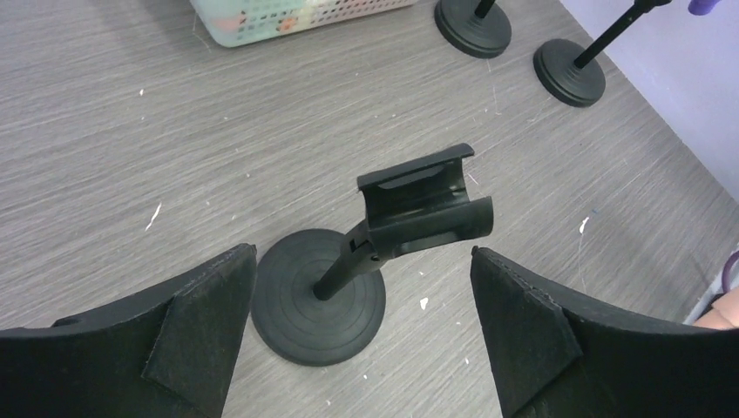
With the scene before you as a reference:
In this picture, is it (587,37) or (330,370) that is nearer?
(330,370)

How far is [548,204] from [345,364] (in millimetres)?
293

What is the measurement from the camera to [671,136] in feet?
1.837

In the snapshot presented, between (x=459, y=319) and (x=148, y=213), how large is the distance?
11.14 inches

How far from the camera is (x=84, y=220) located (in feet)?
0.939

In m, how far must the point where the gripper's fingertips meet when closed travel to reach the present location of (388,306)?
0.195

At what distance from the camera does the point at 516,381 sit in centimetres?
10.5

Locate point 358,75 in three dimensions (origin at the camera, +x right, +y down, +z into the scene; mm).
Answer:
(-12, -153, 423)

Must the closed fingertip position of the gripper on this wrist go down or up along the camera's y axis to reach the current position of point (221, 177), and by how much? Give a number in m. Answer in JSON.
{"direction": "up", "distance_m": 0.048}

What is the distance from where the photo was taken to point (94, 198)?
0.966ft

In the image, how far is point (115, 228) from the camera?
29.1 cm

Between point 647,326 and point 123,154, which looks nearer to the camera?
point 647,326

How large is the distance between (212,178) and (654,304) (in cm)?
49.0

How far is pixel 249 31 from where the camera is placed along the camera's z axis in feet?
1.198

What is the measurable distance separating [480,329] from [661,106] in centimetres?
50.1

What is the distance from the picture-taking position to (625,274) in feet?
1.402

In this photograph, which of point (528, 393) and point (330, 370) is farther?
point (330, 370)

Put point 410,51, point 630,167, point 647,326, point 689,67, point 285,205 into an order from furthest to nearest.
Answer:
1. point 689,67
2. point 630,167
3. point 410,51
4. point 285,205
5. point 647,326

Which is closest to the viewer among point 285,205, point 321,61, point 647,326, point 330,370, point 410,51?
point 647,326

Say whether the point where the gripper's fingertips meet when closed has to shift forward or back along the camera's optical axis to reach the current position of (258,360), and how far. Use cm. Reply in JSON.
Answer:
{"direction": "forward", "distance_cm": 13.6}

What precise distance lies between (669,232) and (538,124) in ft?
0.717

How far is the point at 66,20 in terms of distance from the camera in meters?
0.345

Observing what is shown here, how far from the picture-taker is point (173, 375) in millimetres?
86

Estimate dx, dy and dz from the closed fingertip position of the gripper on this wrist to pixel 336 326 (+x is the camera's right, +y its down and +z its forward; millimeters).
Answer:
(-23, 73, 144)

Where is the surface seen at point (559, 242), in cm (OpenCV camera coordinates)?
(21.1, 3.5, 41.7)

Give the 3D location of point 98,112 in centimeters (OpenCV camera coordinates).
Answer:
(-23.3, -8.5, 32.1)

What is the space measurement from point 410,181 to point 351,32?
14.44 inches
